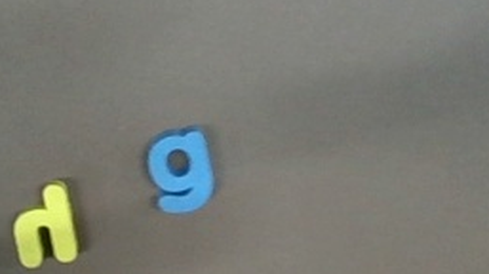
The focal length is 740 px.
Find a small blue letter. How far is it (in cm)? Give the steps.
Pixel: (187, 183)
Edges: (173, 132), (189, 213)
Size in the image = sqrt((189 - 173)**2 + (213 - 132)**2) = 83 px
Physical size ~ 3.4 cm
Depth = focal length * physical size / size in the image = 740 * 3.4 / 83 = 30.3 cm
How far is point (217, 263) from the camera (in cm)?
31.1
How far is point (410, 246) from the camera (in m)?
0.314
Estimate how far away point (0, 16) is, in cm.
28.6
